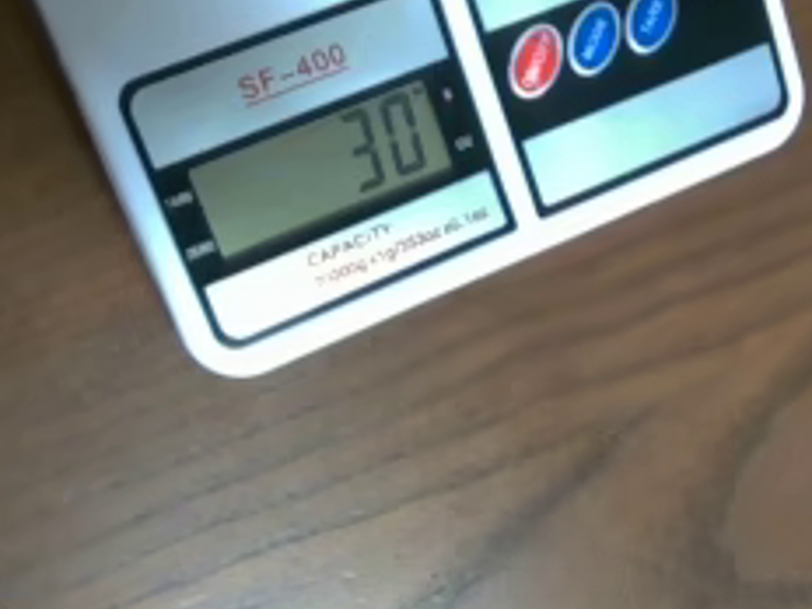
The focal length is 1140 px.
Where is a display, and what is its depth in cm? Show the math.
Position in the image: (355, 155)
Endpoints: (203, 215), (438, 124)
Apparent size = √((438 - 203)² + (215 - 124)²) = 252 px
Real size ≈ 5.1 cm
Distance = focal length · real size / apparent size = 1140 · 5.1 / 252 = 23.1 cm
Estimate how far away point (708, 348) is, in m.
0.273
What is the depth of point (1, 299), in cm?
23.0
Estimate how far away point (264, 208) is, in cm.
22.5
